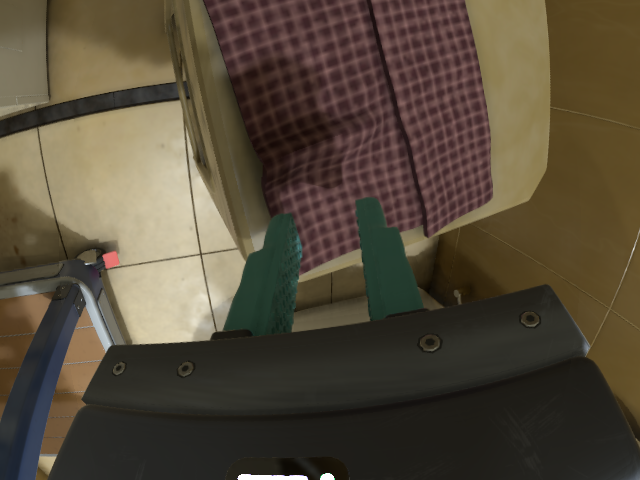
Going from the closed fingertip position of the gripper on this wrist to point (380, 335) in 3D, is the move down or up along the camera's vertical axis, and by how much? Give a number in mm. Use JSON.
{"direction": "down", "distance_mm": 26}

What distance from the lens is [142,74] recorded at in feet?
1.666

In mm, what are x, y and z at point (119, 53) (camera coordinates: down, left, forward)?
(-347, 373, 473)

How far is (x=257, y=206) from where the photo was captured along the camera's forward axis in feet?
0.584

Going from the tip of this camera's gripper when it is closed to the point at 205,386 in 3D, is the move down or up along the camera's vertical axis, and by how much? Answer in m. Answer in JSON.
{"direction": "down", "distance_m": 0.036}

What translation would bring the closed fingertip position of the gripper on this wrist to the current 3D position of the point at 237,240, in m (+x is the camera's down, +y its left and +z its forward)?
(0.007, 0.052, 0.040)

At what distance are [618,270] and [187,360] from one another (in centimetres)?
66.0

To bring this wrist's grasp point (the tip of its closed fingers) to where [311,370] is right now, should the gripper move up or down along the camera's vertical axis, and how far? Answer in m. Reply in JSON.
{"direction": "down", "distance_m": 0.031}

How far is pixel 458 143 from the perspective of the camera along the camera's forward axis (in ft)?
0.644

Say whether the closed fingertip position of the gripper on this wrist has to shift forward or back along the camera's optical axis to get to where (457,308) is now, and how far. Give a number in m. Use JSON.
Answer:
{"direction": "back", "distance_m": 0.090}

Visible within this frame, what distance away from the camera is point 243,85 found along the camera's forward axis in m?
0.143

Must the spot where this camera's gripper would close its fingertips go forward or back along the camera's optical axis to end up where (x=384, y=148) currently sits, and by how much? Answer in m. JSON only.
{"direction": "forward", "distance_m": 0.032}

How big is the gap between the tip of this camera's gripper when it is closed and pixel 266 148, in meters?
0.047

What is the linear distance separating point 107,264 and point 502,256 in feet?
2.850

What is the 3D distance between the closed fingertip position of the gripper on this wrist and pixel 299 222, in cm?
3.5

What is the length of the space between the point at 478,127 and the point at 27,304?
2.339ft

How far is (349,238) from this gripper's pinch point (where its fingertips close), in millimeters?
50

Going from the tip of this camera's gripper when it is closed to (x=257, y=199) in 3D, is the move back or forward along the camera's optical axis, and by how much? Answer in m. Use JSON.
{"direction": "forward", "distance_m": 0.024}

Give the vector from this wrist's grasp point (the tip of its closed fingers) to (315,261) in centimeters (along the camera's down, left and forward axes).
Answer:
(2.0, 0.6, 4.6)

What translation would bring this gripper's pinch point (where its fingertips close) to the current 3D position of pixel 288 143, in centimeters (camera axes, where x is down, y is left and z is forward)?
(-3.9, 1.9, 0.2)
